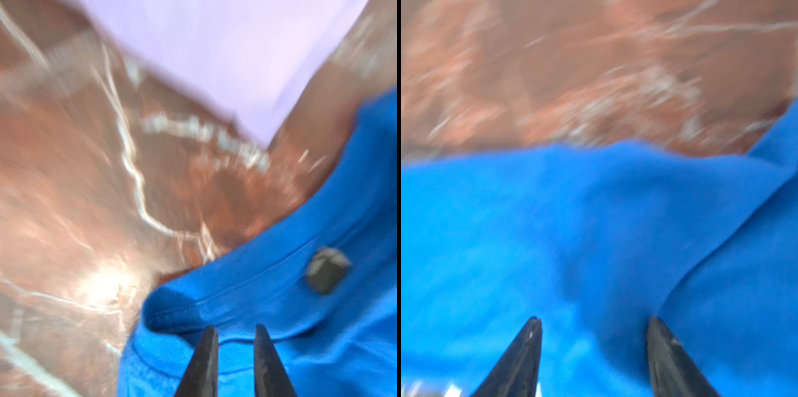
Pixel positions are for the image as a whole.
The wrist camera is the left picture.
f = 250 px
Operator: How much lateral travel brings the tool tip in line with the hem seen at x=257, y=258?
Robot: Right by 1 centimeter.
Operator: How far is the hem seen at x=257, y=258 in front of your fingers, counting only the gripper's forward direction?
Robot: 3 centimeters.
